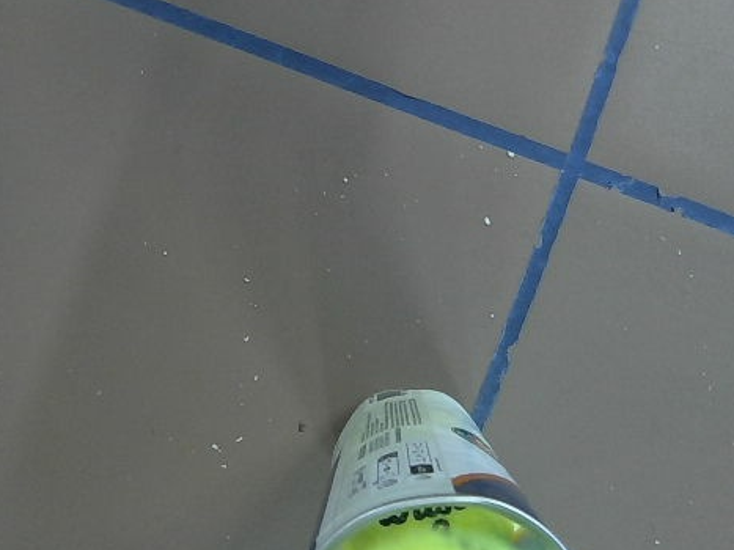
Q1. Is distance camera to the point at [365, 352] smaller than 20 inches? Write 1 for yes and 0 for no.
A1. 1

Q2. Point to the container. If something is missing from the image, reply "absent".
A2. [418, 462]

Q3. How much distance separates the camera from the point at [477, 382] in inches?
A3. 15.2

